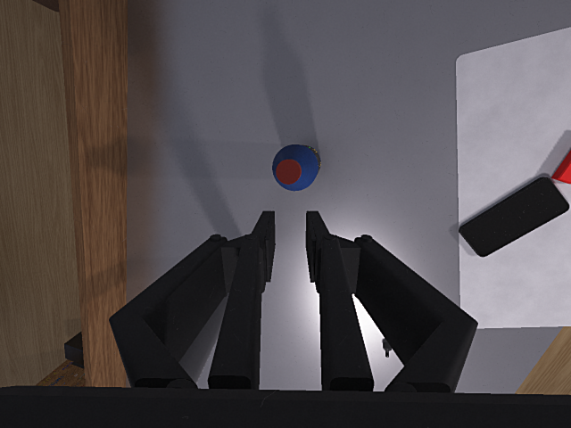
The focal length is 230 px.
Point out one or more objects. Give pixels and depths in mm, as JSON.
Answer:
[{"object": "bolt", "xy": [386, 349], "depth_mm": 510}, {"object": "bottle", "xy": [293, 168], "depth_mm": 280}, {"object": "phone", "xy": [514, 217], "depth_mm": 404}]

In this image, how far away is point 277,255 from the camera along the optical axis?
1.696ft

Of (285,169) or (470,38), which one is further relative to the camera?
(470,38)

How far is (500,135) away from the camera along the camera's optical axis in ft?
1.257

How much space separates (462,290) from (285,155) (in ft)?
1.463

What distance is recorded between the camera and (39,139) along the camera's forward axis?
1.516m

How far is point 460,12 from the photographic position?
0.351 meters

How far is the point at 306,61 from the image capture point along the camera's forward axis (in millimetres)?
406

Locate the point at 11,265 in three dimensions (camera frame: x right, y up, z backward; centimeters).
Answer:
(-222.0, -41.5, -189.0)

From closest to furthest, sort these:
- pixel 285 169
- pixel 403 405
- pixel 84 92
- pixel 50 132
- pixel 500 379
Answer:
pixel 403 405, pixel 285 169, pixel 84 92, pixel 500 379, pixel 50 132

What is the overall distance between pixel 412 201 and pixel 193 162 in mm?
445

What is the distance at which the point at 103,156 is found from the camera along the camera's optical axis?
464 mm

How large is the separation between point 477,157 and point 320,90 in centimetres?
29.2

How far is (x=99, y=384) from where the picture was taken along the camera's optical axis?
62.1 centimetres

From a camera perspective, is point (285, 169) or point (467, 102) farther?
point (467, 102)

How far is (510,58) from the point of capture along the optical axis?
35.5 cm

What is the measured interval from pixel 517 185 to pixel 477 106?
15.2cm

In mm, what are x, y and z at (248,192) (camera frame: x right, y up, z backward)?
(-78, 46, -490)
